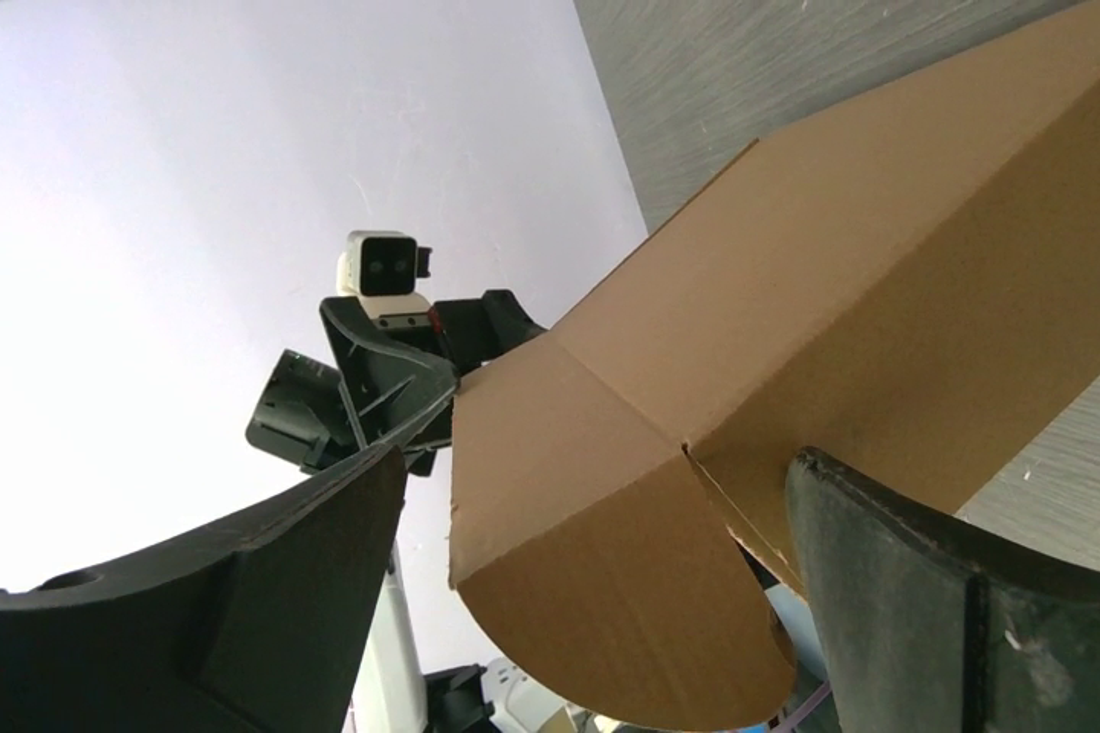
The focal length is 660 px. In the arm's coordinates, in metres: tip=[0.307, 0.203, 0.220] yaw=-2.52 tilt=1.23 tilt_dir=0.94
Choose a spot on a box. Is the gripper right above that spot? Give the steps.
Box: at (900, 281)
Where the gripper would land: (649, 433)
Gap right in the image ≈ -0.009 m (measured parallel to the ground, though from here the point appears right of the landing spot)
Gap up in the image ≈ 0.017 m
Image right, in the arm's axes = (cos(yaw), sin(yaw)) = (cos(-2.52), sin(-2.52)) = (-0.813, -0.582)
Image up, in the arm's axes = (-sin(yaw), cos(yaw)) = (0.582, -0.813)
Move = gap right * image right + gap up * image up = -0.009 * (-0.813, -0.582) + 0.017 * (0.582, -0.813) = (0.017, -0.009) m
New position = tip + move = (0.307, 0.203) + (0.017, -0.009) = (0.324, 0.194) m
Length of the move = sqrt(0.017^2 + (-0.009)^2) = 0.019 m
Lined up (within 0.02 m)? 0.019 < 0.02, so yes
